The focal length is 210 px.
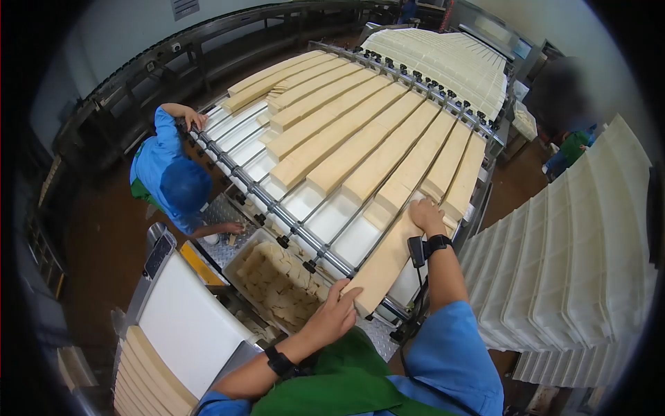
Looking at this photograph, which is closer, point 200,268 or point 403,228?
point 403,228

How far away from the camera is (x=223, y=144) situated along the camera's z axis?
0.68 metres

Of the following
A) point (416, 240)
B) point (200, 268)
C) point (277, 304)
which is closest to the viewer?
point (416, 240)

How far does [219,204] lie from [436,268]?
1446 millimetres

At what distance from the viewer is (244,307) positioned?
4.075 ft

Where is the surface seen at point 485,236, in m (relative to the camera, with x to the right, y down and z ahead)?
(0.898, 0.131, 1.091)

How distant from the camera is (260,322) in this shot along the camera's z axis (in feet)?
3.76

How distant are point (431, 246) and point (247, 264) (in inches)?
46.99

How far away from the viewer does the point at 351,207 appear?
0.61 m

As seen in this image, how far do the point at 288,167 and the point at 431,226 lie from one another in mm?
422

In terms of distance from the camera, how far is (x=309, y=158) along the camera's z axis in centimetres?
61.9

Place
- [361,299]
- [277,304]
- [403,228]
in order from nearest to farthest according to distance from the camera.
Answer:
1. [361,299]
2. [403,228]
3. [277,304]

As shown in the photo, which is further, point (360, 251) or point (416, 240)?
point (360, 251)

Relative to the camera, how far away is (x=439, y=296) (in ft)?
1.21

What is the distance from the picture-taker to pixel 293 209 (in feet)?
1.93

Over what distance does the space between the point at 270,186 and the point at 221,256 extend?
3.467 ft

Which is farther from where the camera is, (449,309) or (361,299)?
(361,299)

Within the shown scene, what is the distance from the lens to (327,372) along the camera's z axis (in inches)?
11.60

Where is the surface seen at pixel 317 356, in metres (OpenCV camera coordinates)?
(-0.053, 0.329, 0.416)

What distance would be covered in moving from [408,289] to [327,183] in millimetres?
367

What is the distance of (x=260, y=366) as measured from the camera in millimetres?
283

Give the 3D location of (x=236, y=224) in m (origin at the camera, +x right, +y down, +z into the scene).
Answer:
(-0.649, 0.061, 1.233)

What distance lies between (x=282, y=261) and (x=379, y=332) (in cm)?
80.4
